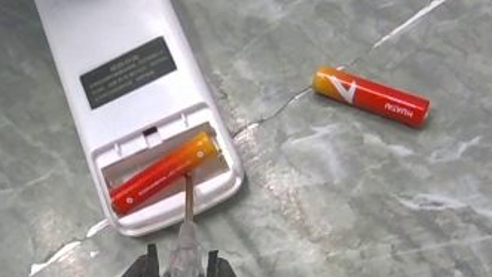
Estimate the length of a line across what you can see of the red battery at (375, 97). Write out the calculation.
Physical size ≈ 4.3 cm
Edges: (314, 77), (425, 114)
Apparent size = √((425 - 314)² + (114 - 77)²) = 117 px
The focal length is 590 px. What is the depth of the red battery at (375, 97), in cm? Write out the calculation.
Depth = focal length · physical size / apparent size = 590 · 4.3 / 117 = 21.7 cm
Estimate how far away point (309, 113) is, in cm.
22.7
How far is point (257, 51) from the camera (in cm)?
24.0
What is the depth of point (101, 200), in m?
0.221
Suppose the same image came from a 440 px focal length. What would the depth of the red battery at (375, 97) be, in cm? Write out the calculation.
Depth = focal length · physical size / apparent size = 440 · 4.3 / 117 = 16.2 cm
